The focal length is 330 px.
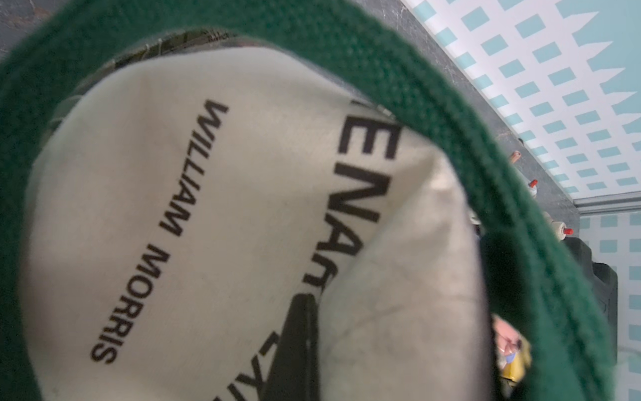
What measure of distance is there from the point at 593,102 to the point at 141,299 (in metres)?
0.791

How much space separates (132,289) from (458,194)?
9.4 centimetres

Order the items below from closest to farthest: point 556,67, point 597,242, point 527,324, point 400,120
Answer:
point 527,324
point 400,120
point 556,67
point 597,242

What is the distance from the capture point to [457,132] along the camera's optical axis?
0.270 ft

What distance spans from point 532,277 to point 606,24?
24.67 inches

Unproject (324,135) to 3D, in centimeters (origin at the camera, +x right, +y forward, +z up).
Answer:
(0.1, 9.0, 1.6)

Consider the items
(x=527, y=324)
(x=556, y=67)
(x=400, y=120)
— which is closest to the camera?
(x=527, y=324)

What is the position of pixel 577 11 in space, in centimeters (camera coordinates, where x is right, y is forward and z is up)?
(34.6, 51.9, 23.9)

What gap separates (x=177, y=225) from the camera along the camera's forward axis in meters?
0.101

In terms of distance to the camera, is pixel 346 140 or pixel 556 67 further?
pixel 556 67

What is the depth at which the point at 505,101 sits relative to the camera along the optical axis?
0.679 metres

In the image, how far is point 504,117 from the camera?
0.714m

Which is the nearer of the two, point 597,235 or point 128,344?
point 128,344

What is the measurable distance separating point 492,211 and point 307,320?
0.047 meters

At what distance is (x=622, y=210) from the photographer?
870 millimetres

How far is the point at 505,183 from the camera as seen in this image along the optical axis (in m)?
0.078

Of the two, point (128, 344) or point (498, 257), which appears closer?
point (498, 257)

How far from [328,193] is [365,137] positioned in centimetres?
1.6

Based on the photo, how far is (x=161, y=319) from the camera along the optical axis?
0.098 m

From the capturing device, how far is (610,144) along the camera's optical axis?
0.739 m

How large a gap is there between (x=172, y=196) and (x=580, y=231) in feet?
3.498

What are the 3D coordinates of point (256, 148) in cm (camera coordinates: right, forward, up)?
(-1.8, 9.5, 1.4)

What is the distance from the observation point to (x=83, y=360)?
0.298ft
